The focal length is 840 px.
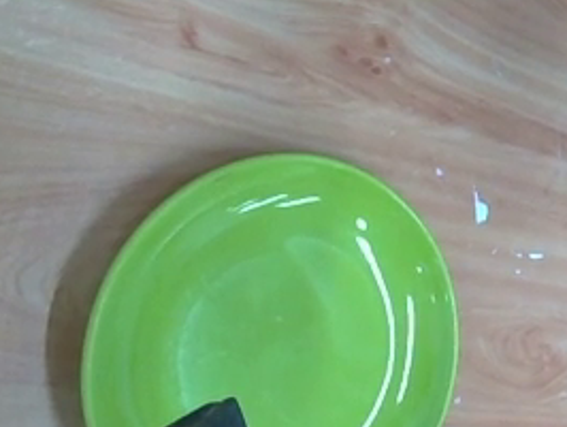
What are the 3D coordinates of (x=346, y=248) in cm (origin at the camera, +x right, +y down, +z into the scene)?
(2.4, 1.4, 32.5)

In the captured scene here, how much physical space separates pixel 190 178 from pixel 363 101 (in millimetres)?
77

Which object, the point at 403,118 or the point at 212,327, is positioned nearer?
the point at 212,327

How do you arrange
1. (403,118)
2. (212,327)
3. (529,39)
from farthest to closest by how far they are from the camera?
(529,39), (403,118), (212,327)

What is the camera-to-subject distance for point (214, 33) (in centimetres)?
30.8

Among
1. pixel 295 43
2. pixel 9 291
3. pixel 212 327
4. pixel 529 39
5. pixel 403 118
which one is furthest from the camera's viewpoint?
pixel 529 39

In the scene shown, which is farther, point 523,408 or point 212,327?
point 523,408

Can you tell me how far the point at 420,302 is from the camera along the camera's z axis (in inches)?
13.32

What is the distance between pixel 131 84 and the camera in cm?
29.5

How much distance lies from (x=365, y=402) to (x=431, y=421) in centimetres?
3.0

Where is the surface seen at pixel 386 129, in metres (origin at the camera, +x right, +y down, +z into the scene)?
(0.042, -0.034, 0.342)

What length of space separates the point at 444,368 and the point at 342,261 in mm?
65

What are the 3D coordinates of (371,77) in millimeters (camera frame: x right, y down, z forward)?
(36, -53, 338)

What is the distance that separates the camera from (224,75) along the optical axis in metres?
0.310

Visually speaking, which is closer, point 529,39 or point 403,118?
point 403,118

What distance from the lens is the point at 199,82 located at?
1.003 ft

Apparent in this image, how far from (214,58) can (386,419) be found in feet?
0.506

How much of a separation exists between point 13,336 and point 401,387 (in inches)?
5.82

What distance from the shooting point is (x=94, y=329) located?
0.898ft

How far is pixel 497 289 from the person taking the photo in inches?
14.69

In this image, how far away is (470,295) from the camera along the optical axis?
366mm

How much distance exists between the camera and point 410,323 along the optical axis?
13.34 inches

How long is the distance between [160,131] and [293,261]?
6.5 cm
